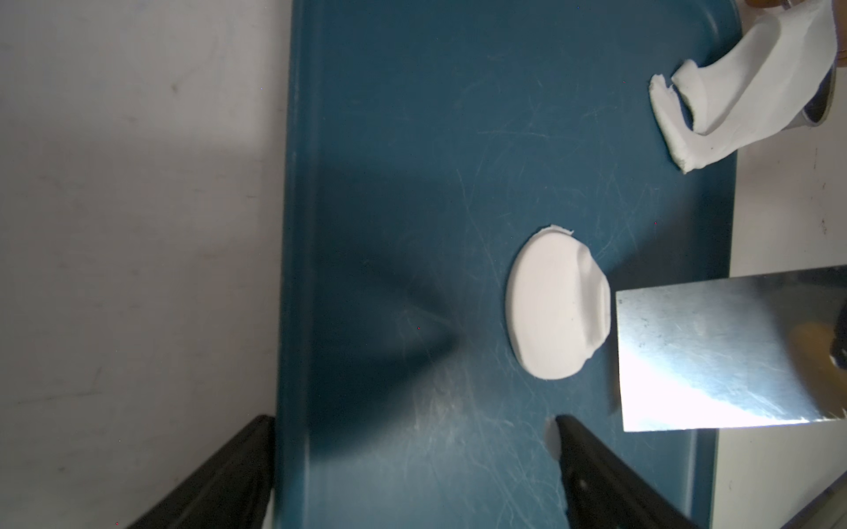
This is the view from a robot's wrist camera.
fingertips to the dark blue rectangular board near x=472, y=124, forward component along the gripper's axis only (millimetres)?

roughly 67 mm

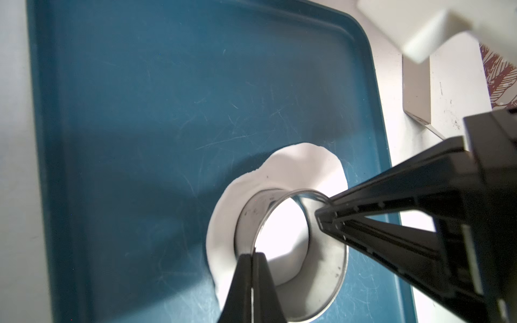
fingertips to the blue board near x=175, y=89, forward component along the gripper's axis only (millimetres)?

roughly 57 mm

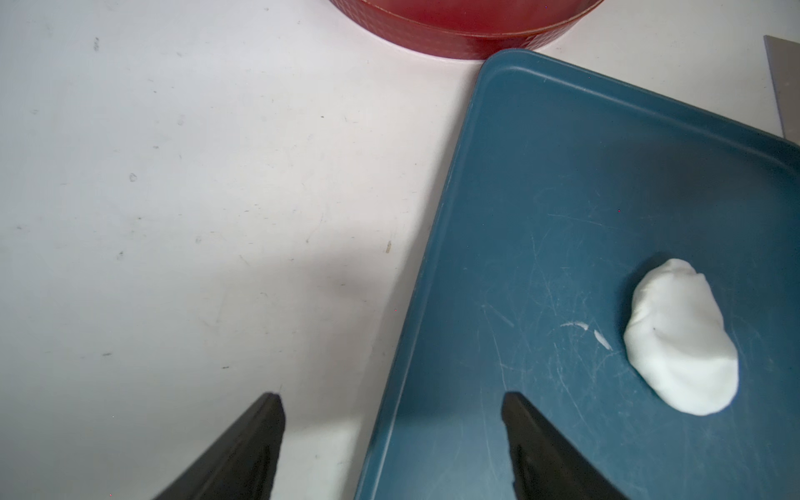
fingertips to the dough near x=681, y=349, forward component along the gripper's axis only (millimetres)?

roughly 52 mm

